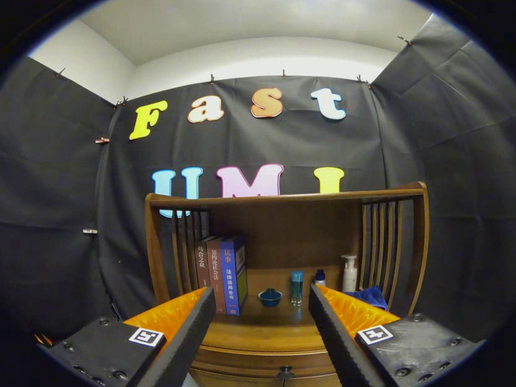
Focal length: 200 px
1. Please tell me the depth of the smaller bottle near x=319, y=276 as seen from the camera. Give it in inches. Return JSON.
{"answer_in": 21.6}
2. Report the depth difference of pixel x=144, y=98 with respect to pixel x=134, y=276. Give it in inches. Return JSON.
{"answer_in": 9.4}
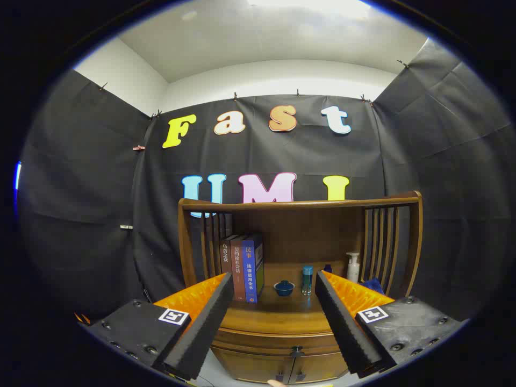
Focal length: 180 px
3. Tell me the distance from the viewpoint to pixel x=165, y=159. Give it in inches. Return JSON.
{"answer_in": 47.7}
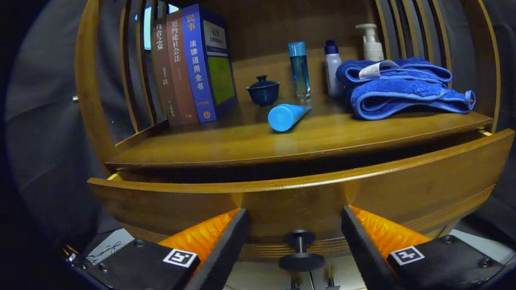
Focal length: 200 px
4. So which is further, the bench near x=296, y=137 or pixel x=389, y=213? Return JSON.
{"answer": "bench near x=296, y=137"}
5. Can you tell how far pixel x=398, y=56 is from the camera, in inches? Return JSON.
{"answer_in": 13.1}
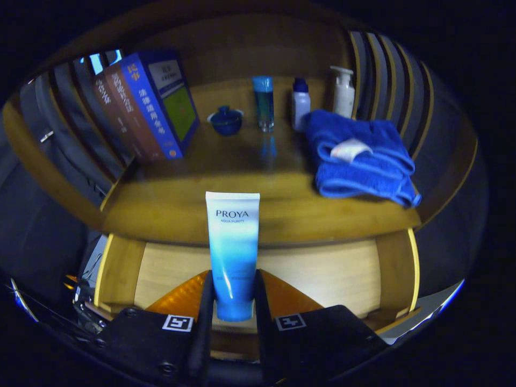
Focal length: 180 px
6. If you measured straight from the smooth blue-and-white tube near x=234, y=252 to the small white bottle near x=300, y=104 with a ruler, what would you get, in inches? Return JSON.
{"answer_in": 12.5}
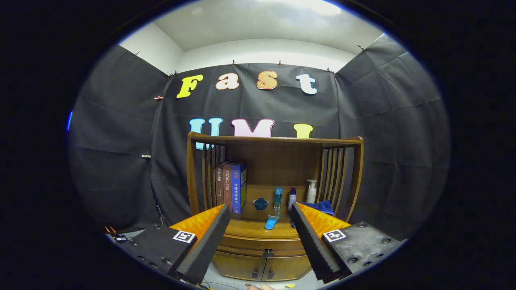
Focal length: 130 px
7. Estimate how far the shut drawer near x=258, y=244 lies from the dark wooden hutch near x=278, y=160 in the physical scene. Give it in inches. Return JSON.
{"answer_in": 19.2}
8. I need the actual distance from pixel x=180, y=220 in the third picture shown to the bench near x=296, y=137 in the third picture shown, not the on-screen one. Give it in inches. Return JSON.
{"answer_in": 5.9}
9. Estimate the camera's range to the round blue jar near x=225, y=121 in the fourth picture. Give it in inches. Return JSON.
{"answer_in": 12.1}
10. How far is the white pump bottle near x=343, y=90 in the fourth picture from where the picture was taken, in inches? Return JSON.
{"answer_in": 10.6}
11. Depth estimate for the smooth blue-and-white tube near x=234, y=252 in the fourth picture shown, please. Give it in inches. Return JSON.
{"answer_in": 4.4}
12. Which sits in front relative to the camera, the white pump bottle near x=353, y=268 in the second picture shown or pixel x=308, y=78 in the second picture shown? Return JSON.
{"answer": "white pump bottle near x=353, y=268 in the second picture shown"}
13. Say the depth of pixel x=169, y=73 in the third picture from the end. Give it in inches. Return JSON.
{"answer_in": 13.6}
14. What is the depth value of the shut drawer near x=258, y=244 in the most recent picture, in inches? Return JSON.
{"answer_in": 14.0}
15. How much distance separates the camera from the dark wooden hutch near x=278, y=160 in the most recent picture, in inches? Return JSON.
{"answer_in": 28.0}
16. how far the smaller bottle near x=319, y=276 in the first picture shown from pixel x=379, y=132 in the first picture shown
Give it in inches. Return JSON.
{"answer_in": 41.5}
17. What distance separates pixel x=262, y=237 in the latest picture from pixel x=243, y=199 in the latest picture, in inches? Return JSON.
{"answer_in": 10.9}
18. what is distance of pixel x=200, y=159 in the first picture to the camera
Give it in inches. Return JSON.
{"answer_in": 43.1}
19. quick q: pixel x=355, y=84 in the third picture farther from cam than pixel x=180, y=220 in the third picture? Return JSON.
{"answer": true}
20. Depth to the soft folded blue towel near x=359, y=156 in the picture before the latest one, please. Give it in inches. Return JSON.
{"answer_in": 7.7}
